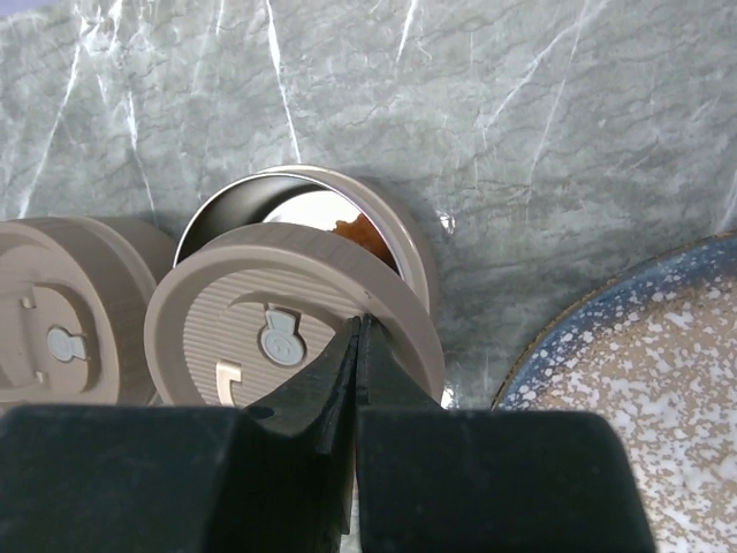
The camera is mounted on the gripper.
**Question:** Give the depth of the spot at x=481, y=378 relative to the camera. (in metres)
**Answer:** 0.219 m

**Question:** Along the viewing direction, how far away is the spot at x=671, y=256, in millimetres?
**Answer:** 169 mm

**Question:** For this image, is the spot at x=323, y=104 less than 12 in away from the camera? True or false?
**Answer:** True

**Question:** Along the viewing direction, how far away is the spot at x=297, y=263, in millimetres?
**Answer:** 142 mm

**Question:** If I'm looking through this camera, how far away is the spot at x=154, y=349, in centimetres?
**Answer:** 17.5 cm

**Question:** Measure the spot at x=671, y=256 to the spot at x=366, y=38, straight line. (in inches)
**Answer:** 6.4 in

